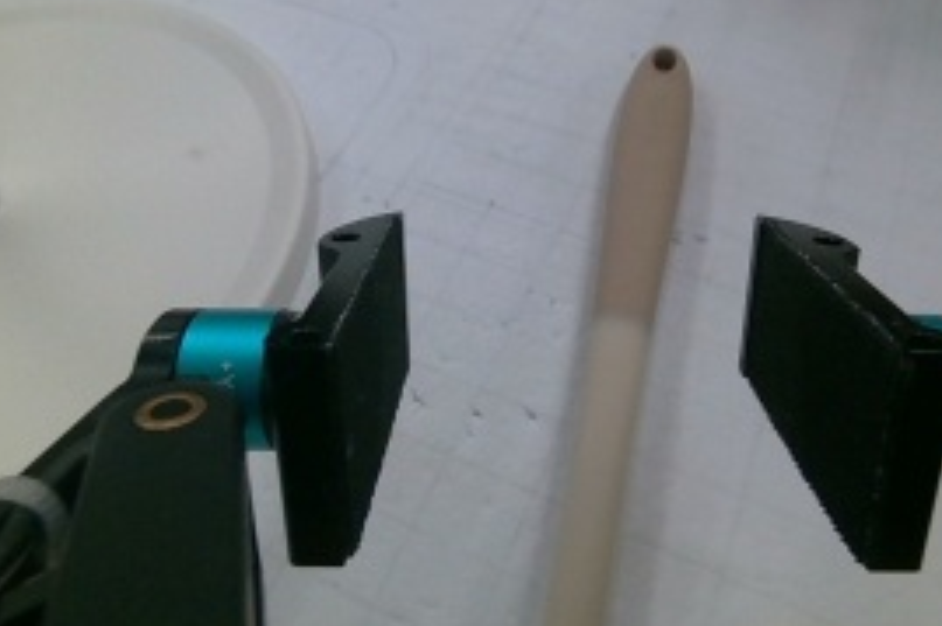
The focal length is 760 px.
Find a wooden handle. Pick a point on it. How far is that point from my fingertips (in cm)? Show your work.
Where the fingertips would meet: at (569, 288), depth: about 11.4 cm
Wooden handle: at (649, 141), depth: about 24.1 cm
Ahead = object depth - fingertip depth = 24.1 - 11.4 = 12.7 cm
Right of the fingertips: about 3.6 cm
Down from the fingertips: about -3.8 cm
Distance = sqrt(ahead^2 + right^2 + down^2) = sqrt(12.7^2 + 3.6^2 + (-3.8)^2) = 13.7 cm
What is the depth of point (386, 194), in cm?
24.6
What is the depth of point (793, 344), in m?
0.094
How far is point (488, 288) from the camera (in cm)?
22.5
